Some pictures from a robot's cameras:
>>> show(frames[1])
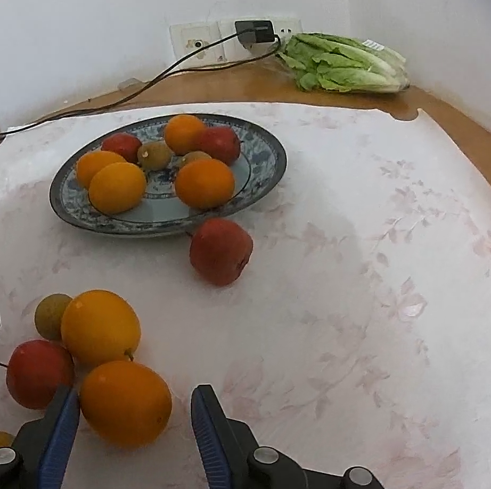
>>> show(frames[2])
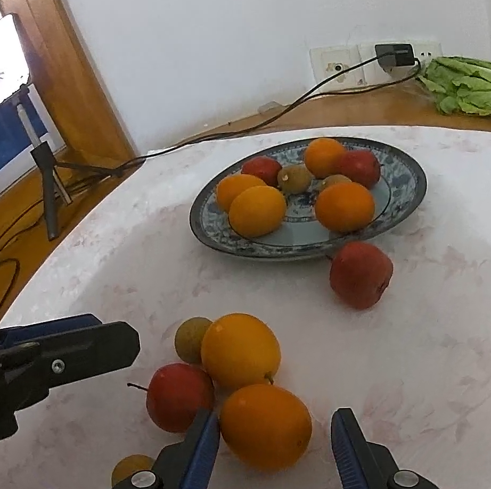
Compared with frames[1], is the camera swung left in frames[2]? yes
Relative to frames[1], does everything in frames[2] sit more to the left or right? right
